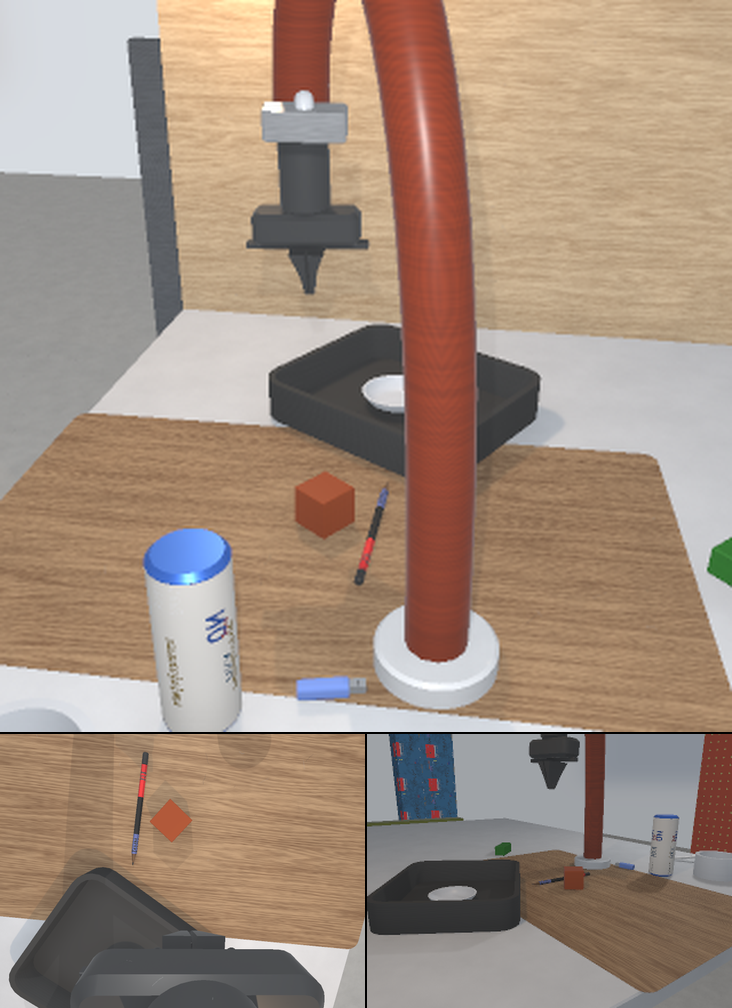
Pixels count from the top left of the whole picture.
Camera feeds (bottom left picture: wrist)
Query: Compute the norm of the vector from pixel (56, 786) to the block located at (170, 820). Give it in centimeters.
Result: Estimated: 16.5 cm.
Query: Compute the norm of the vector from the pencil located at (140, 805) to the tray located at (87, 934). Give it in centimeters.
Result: Estimated: 20.6 cm.
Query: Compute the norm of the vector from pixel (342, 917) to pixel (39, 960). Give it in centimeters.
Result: Estimated: 46.7 cm.
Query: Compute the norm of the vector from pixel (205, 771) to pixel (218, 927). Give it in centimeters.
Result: Estimated: 22.4 cm.
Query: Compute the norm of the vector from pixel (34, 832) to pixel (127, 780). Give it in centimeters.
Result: Estimated: 14.8 cm.
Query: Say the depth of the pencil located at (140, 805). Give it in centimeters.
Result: Close to 31.8 cm.
